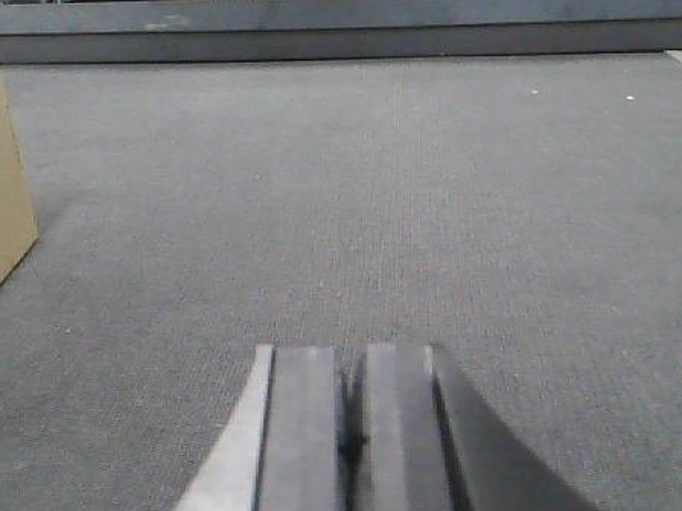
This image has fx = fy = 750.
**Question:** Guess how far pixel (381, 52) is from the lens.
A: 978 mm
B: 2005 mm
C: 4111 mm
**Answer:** A

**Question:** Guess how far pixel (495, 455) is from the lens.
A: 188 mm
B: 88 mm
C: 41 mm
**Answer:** B

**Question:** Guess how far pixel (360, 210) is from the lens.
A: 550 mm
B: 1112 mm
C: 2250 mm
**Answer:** A

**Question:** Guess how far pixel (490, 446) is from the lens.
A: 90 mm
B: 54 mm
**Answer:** A

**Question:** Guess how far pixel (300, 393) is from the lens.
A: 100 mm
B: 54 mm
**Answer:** A

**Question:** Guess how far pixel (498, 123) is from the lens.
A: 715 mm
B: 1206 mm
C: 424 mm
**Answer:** A

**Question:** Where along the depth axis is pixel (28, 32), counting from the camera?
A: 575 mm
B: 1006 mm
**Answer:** B

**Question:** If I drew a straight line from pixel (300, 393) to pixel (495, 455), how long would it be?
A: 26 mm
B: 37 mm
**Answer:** A

